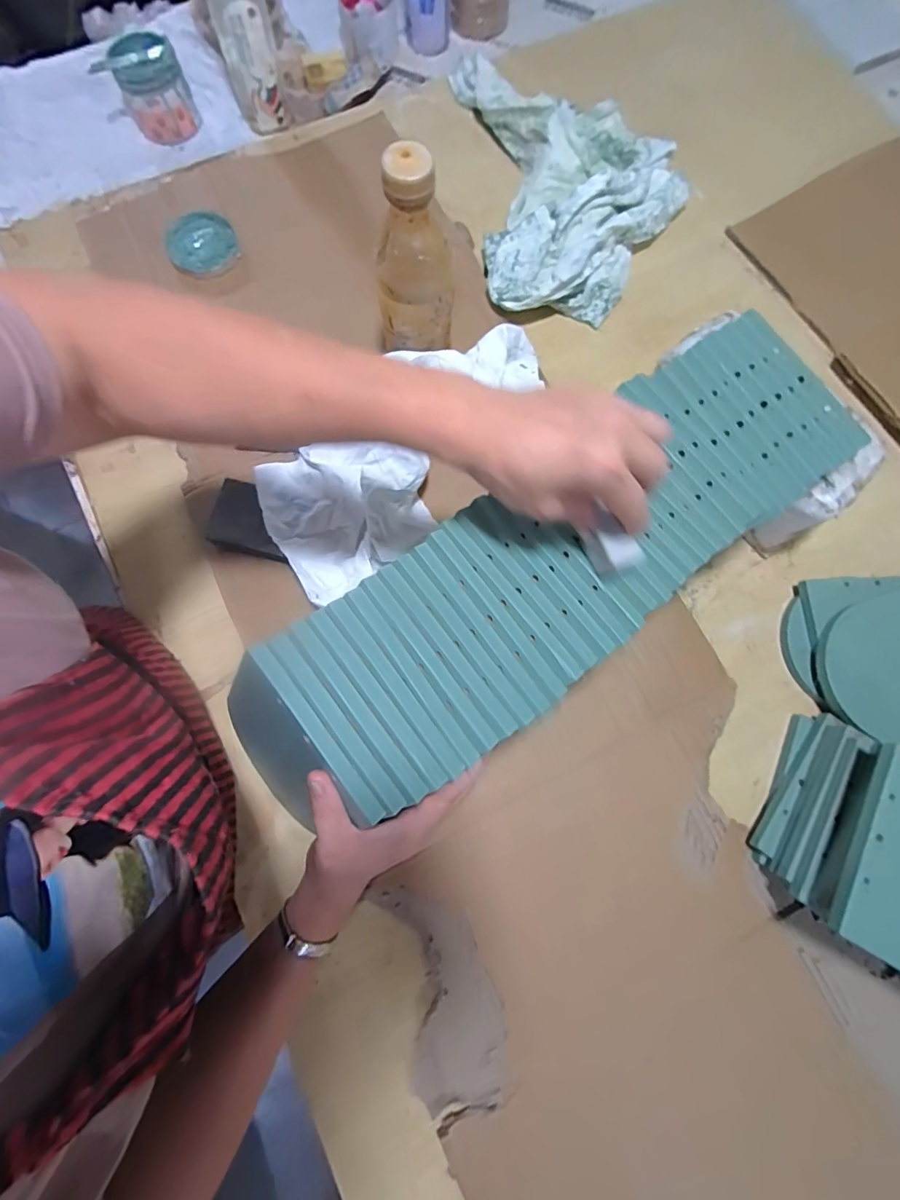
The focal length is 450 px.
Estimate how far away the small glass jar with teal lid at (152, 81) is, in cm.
59.2
